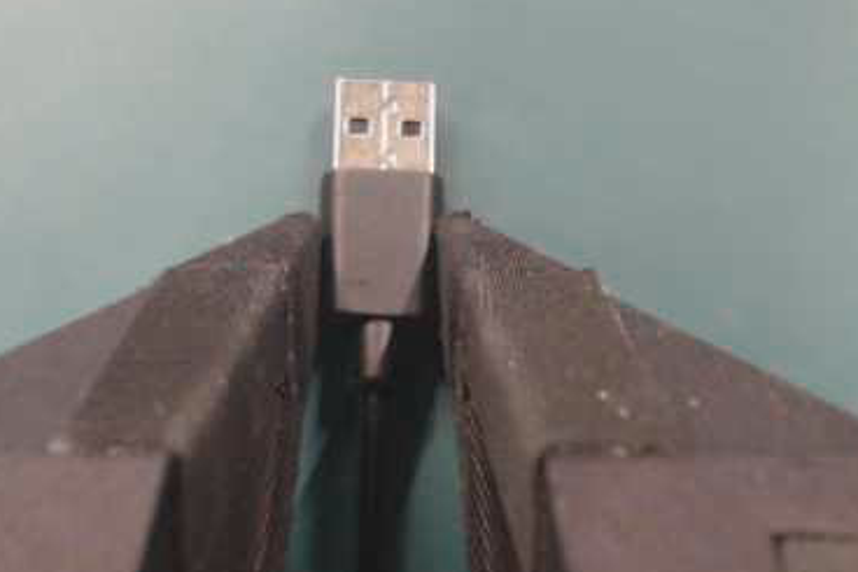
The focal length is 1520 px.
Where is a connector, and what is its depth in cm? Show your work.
Position in the image: (383, 187)
Endpoints: (382, 80), (382, 374)
Apparent size = 374 - 80 = 294 px
Real size ≈ 3.0 cm
Distance = focal length × real size / apparent size = 1520 × 3.0 / 294 = 15.5 cm
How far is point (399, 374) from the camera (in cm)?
15.3
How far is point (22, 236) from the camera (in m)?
0.153
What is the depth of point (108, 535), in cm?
6.6
